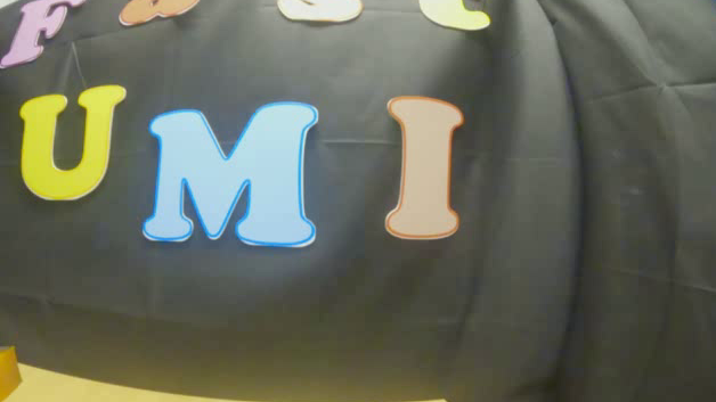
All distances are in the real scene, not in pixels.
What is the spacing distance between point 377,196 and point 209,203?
0.321 metres

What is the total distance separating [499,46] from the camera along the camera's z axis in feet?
2.555

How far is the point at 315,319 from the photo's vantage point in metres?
0.651

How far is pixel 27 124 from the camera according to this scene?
2.048 ft

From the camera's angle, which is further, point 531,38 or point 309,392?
point 531,38

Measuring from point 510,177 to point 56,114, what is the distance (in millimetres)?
1034

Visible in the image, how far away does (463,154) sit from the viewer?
28.37 inches

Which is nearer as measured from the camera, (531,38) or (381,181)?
(381,181)

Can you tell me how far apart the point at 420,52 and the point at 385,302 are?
604 millimetres

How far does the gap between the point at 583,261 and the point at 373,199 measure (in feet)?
1.555

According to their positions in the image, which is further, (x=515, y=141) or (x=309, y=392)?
(x=515, y=141)

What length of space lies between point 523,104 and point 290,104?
0.511 m

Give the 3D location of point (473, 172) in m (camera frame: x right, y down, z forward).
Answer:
(0.235, -0.070, 0.717)

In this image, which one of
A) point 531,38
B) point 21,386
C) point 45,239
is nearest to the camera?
point 21,386

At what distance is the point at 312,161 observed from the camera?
2.239ft

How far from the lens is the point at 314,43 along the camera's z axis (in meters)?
0.731

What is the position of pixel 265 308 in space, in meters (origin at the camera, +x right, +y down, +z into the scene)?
(-0.171, 0.228, 0.644)

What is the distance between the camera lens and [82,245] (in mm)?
623

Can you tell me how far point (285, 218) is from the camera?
66.1 centimetres

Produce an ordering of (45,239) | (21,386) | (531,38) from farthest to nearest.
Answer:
(531,38) > (45,239) > (21,386)

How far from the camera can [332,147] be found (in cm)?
69.1

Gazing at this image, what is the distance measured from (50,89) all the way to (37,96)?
0.047m

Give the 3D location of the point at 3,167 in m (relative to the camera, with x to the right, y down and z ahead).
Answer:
(-0.857, -0.150, 0.595)
